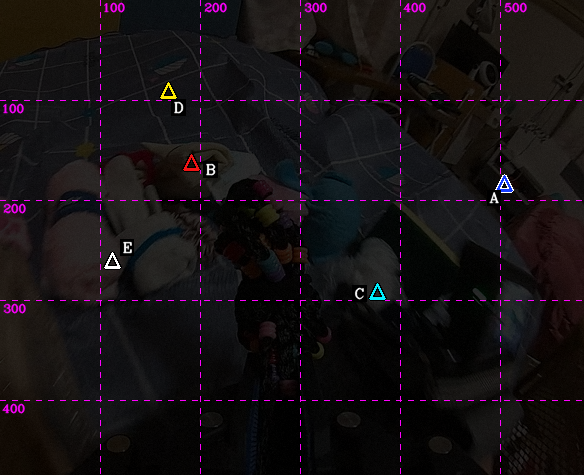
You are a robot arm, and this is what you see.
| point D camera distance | 450 mm |
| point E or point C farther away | point C |
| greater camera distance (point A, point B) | point A |
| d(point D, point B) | 331 mm |
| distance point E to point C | 205 mm |
